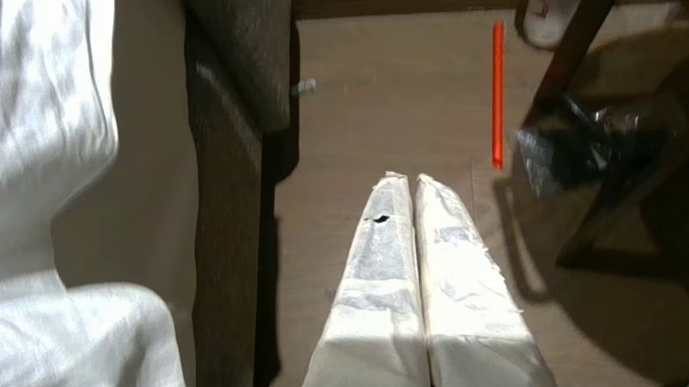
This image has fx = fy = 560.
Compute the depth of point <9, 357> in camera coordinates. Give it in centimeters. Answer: 15.4 centimeters
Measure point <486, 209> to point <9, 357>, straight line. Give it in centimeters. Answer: 65.1 centimeters
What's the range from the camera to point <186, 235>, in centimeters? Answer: 37.4 centimeters
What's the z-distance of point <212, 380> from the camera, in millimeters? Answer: 444 millimeters
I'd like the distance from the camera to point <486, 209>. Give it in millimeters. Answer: 738 millimeters
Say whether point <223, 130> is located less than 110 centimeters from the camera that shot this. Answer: yes
